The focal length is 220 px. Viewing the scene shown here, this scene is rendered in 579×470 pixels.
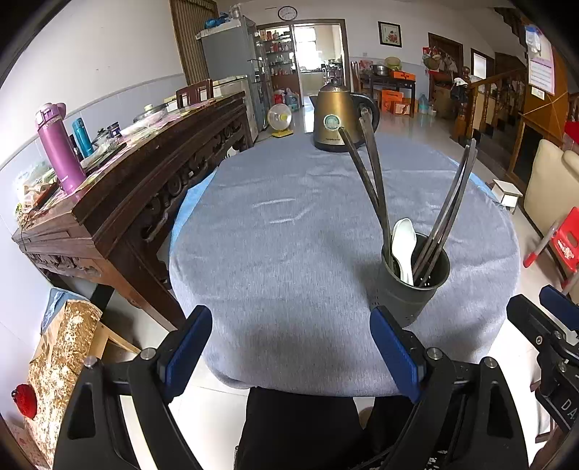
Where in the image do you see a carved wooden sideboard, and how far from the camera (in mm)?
[145, 174], 381 mm

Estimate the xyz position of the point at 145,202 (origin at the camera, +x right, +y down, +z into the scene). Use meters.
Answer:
(-0.300, -0.096, 0.389)

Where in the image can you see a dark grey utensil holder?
(413, 282)

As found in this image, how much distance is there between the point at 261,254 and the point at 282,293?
8.5 centimetres

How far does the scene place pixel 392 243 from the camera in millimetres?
205

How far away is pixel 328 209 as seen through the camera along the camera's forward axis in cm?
43.4

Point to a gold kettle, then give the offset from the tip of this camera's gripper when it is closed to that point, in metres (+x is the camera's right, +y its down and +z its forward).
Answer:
[335, 119], offset (0.136, -0.410, 0.429)

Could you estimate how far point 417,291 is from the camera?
0.18m

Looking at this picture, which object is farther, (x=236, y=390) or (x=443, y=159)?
(x=236, y=390)

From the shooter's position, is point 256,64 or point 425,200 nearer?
point 425,200

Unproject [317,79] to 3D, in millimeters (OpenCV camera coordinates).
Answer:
(633, -3681, 3784)

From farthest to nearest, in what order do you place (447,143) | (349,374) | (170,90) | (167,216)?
(447,143) > (170,90) > (167,216) > (349,374)

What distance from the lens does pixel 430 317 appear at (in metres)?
0.25

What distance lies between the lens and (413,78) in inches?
101.14

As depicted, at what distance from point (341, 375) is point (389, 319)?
172mm

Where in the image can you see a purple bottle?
(60,152)

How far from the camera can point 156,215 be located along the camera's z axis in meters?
0.44

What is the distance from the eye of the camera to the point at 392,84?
2901mm

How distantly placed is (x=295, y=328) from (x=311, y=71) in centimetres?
517.4

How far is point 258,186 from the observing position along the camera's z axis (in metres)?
0.53

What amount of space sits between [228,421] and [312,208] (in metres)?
0.84
